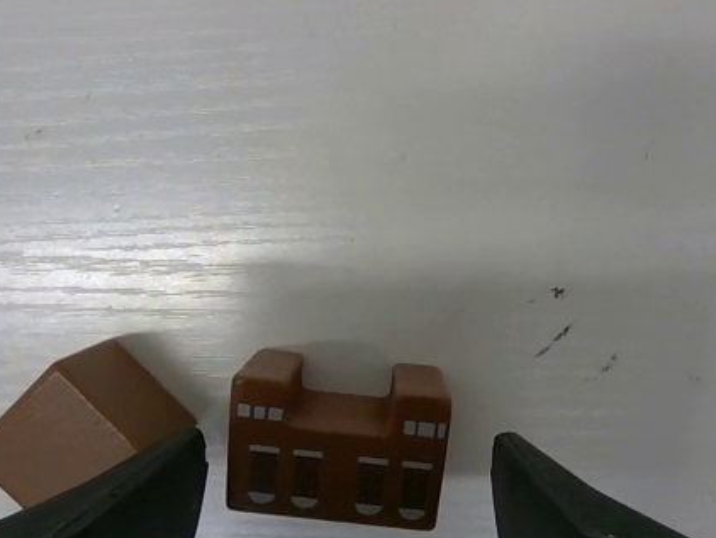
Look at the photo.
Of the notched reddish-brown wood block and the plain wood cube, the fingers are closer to the notched reddish-brown wood block.
